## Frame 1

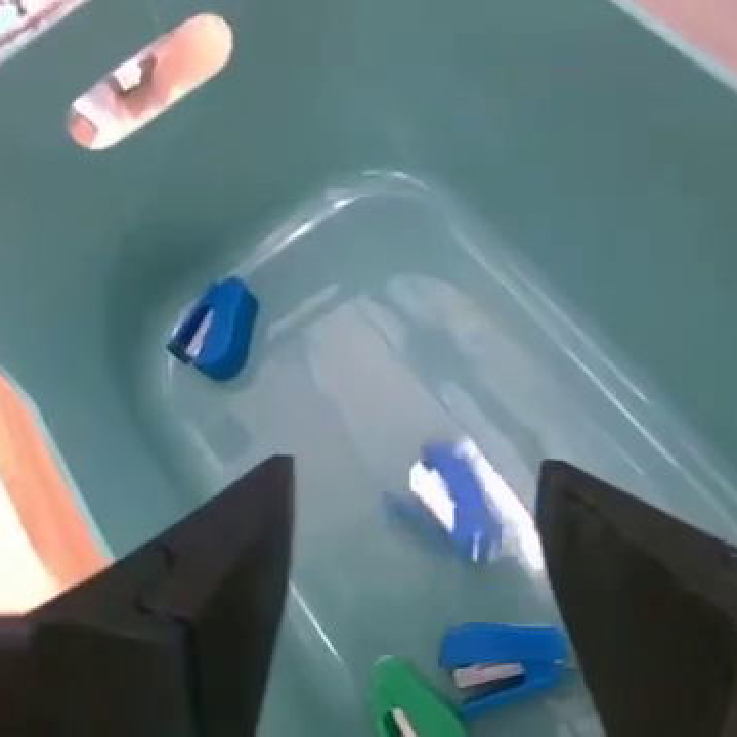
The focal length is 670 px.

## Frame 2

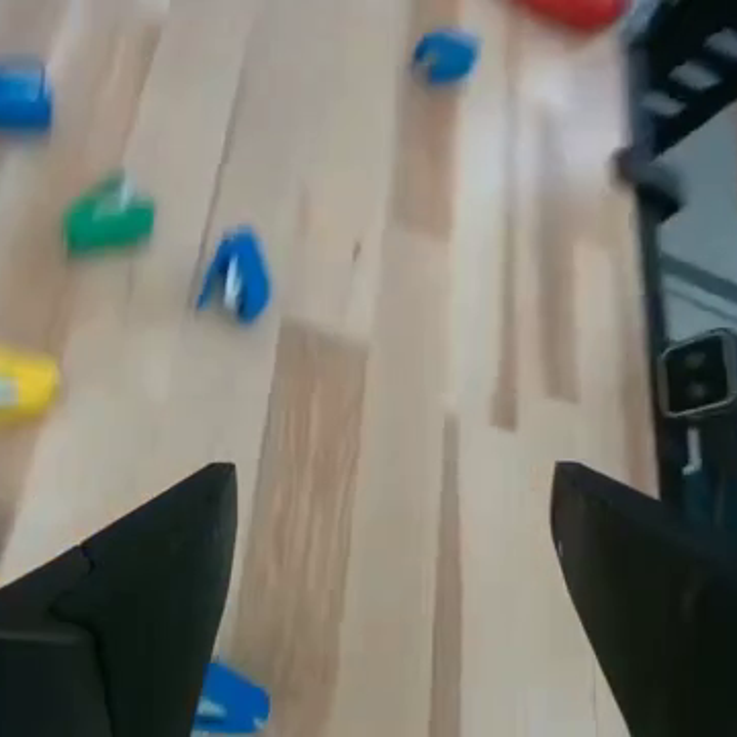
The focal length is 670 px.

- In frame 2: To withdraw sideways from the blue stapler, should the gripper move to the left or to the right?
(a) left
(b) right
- (b)
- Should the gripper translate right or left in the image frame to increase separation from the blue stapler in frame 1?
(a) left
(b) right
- (a)
